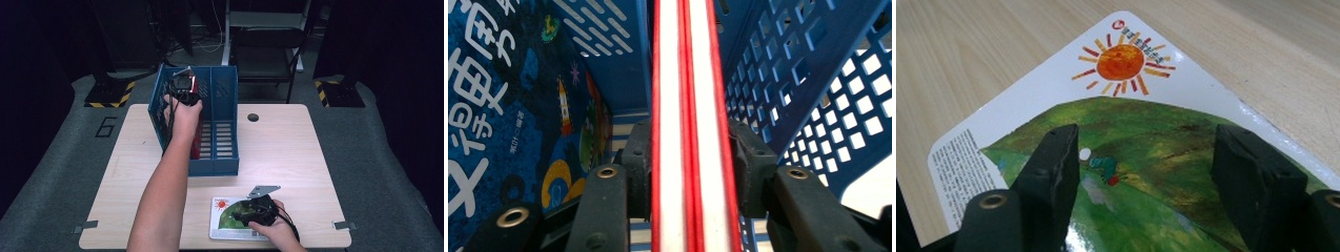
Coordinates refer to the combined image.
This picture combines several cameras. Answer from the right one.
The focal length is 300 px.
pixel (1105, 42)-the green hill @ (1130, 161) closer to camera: green hill @ (1130, 161)
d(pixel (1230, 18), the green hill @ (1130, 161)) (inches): 4
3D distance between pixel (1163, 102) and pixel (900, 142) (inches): 6
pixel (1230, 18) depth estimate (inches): 6
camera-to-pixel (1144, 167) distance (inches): 5
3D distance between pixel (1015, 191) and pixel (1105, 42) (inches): 5
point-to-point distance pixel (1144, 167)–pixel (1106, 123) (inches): 1
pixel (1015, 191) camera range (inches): 3
